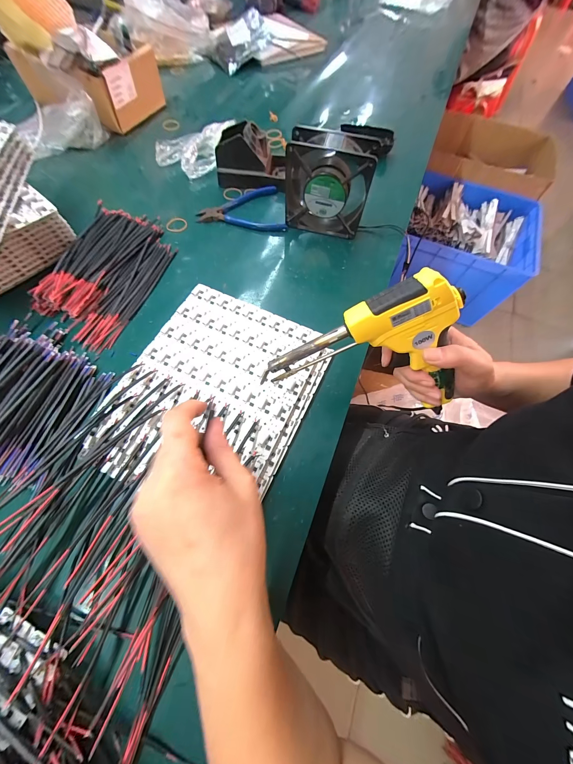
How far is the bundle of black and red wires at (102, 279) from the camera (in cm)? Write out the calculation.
Edges: (159, 226), (73, 340)
True span ≈ 20.6 cm
Apparent span = √((159 - 73)² + (340 - 226)²) = 143 px
Focal length ≈ 260 px
Distance from the camera = focal length · true span / apparent span = 260 · 20.6 / 143 = 37.5 cm
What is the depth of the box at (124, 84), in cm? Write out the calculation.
Edges: (73, 76), (152, 49)
True span ≈ 16.8 cm
Apparent span = √((152 - 73)² + (76 - 49)²) = 83 px
Distance from the camera = focal length · true span / apparent span = 260 · 16.8 / 83 = 52.6 cm
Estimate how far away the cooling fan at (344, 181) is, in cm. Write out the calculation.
Edges: (345, 124), (345, 238)
True span ≈ 16.8 cm
Apparent span = 238 - 124 = 114 px
Distance from the camera = focal length · true span / apparent span = 260 · 16.8 / 114 = 38.3 cm
